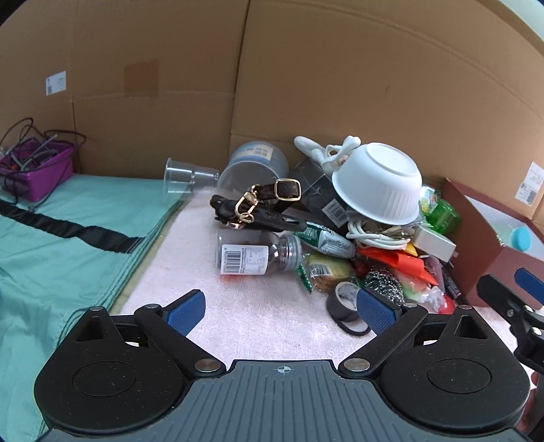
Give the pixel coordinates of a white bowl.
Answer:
[379, 183]

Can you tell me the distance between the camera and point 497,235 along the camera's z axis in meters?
0.228

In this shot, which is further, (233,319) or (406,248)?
(406,248)

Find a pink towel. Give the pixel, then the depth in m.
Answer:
[237,316], 0.226 m

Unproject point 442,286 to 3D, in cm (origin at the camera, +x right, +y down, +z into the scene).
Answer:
(18.9, 6.5, 25.1)

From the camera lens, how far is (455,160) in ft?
1.119

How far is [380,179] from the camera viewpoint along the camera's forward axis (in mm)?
243

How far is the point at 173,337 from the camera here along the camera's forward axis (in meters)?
0.075

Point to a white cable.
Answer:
[374,238]

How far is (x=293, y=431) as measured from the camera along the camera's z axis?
0.123 ft

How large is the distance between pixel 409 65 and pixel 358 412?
394mm

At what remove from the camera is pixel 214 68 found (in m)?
0.305

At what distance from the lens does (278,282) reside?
0.270 m

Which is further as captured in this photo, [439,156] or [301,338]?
[439,156]

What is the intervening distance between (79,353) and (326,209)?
28.8 centimetres

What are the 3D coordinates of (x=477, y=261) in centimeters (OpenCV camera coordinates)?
(25.4, 3.9, 25.6)

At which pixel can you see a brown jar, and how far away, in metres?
(255, 255), 0.249 metres

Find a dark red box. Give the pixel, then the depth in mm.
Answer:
(490, 268), 233 mm

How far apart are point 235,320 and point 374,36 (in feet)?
1.282

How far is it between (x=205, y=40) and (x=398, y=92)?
29.1 cm

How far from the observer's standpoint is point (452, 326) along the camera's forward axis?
0.071 meters

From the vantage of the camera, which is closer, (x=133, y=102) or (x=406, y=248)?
(x=406, y=248)

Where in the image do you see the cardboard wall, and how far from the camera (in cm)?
(306,85), 31.1 cm
